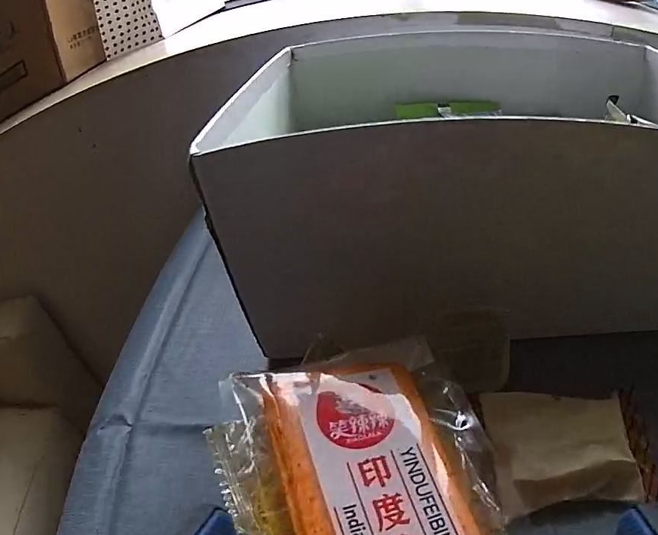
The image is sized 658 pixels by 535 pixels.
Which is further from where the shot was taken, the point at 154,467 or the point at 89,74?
the point at 89,74

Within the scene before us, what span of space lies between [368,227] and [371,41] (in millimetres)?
207

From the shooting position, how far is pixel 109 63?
59.1cm

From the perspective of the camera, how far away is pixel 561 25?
339 millimetres

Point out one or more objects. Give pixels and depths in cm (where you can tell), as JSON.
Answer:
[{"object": "brown packet", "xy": [565, 455], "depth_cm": 15.0}, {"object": "white cardboard box", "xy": [497, 229], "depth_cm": 18.2}, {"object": "window sill", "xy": [163, 50]}]

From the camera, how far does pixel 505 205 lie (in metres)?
0.175

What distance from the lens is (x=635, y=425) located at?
0.157 meters

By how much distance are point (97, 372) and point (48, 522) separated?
274 mm

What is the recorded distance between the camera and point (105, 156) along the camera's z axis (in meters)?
0.481

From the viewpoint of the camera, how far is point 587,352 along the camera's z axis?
0.206 metres

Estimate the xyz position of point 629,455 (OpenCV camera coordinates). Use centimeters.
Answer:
(11.7, 7.0, 14.3)

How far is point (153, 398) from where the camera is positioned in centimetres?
24.2

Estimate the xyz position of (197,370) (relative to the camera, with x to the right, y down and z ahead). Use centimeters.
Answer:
(-7.6, 5.4, 25.1)

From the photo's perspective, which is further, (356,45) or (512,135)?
(356,45)

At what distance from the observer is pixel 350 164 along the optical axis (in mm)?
172

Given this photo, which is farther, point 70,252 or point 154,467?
point 70,252

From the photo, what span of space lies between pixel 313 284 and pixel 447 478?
0.107m

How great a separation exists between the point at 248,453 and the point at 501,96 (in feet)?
1.031
